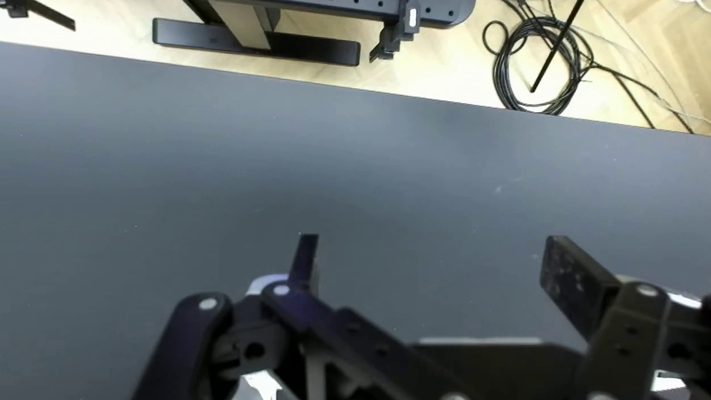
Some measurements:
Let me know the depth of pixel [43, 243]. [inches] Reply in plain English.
Pixel [43, 243] has a depth from the camera of 22.3 in.
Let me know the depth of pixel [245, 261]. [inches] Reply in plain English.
Pixel [245, 261] has a depth from the camera of 23.8 in.
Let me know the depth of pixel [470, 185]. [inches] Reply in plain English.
Pixel [470, 185] has a depth from the camera of 24.8 in.
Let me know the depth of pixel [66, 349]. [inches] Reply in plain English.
Pixel [66, 349] has a depth from the camera of 23.4 in.
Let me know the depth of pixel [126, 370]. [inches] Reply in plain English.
Pixel [126, 370] has a depth from the camera of 24.1 in.
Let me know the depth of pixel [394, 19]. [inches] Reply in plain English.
Pixel [394, 19] has a depth from the camera of 21.1 in.
